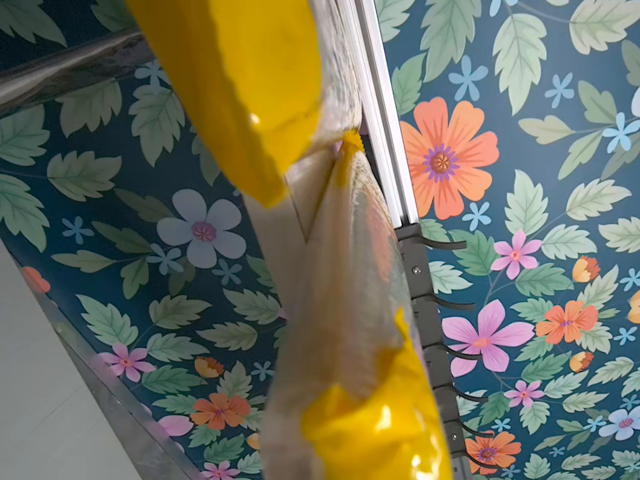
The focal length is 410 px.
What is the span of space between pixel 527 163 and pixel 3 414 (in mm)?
496

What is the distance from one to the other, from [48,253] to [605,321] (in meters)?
0.674

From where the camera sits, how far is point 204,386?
0.578m

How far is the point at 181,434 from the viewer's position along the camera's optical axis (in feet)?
2.031

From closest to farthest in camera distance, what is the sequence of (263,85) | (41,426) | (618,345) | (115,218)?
(263,85) < (41,426) < (115,218) < (618,345)

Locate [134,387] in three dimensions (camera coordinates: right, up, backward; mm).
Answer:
(-237, -186, -576)

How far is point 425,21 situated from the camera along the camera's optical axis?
1.188 feet

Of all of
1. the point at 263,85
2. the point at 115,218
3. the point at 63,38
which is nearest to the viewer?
the point at 263,85

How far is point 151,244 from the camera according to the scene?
48.2 centimetres

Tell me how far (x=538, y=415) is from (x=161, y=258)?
58.4cm

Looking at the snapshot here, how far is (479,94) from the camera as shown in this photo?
15.08 inches

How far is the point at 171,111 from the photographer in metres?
0.417

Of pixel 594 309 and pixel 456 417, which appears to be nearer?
pixel 594 309

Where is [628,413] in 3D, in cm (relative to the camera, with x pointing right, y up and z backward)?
(51.3, -26.8, -56.9)

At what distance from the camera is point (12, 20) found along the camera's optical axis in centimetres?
39.3

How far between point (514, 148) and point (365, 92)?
0.164m

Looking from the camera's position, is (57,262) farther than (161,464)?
No

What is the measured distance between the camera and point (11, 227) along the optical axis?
475 mm

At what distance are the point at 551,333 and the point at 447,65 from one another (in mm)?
363

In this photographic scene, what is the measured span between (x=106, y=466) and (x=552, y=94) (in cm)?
53.6

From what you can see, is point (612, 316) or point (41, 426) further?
point (612, 316)

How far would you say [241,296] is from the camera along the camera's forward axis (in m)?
0.513

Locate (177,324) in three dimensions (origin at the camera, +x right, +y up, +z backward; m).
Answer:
(-0.168, -0.101, -0.532)
